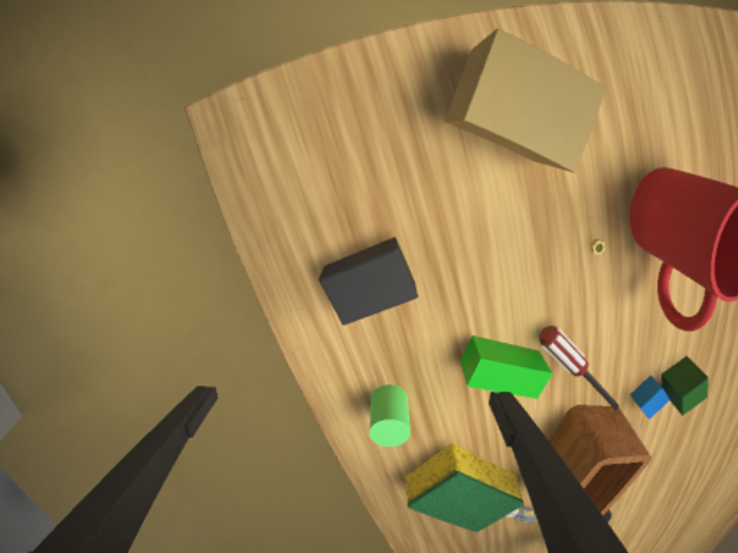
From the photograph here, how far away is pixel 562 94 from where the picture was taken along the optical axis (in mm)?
145

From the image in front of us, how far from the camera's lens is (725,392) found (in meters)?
0.286

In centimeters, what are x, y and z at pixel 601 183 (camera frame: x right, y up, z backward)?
(15.6, 6.2, -21.3)

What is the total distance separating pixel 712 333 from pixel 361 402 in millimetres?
349

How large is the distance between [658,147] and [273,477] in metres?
1.897

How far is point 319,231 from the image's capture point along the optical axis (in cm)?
23.4

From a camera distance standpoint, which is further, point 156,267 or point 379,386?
point 156,267

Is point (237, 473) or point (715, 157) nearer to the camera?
point (715, 157)

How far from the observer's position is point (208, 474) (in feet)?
5.397

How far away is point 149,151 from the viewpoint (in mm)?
1038

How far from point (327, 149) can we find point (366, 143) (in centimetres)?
2.3

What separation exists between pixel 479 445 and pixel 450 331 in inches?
5.10

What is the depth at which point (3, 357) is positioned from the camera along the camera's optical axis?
1.475 metres

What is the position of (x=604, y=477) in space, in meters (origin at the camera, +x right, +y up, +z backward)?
(0.226, -0.193, -0.272)

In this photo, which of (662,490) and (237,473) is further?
(237,473)

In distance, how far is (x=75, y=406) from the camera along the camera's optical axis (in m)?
1.546

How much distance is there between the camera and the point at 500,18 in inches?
6.97
